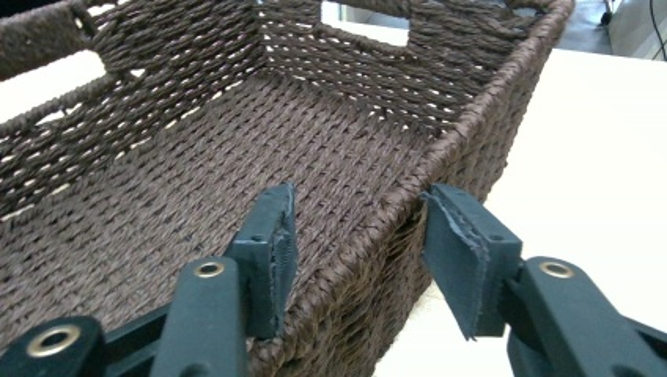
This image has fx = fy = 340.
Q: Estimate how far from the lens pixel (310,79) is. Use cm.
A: 34.0 cm
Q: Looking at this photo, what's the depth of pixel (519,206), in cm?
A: 24.3 cm
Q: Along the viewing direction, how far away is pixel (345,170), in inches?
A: 10.8 in
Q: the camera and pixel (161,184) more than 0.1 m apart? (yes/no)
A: yes
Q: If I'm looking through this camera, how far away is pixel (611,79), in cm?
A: 33.8 cm
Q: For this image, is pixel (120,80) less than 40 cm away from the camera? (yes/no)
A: yes
